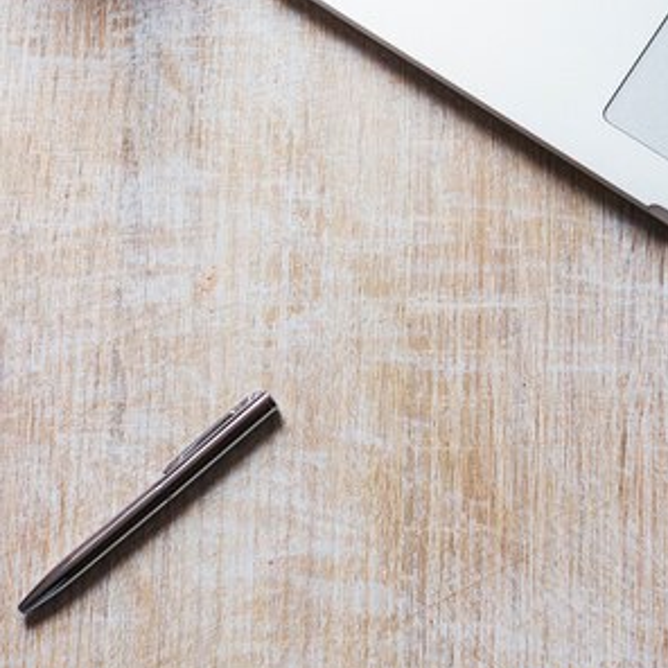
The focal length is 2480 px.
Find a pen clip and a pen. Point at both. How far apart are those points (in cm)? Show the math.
Pen clip: at (208, 434), depth ≈ 81.4 cm
Pen: at (154, 495), depth ≈ 80.9 cm
Gap across the image ≈ 2.6 cm
Depth gap = 81.4 − 80.9 = 0.5 cm
Total distance = √(gap across the image² + depth gap²) = √(2.6² + 0.5²) = 2.6 cm
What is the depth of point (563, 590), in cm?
80.8
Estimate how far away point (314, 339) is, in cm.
82.4
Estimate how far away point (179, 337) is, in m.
0.82
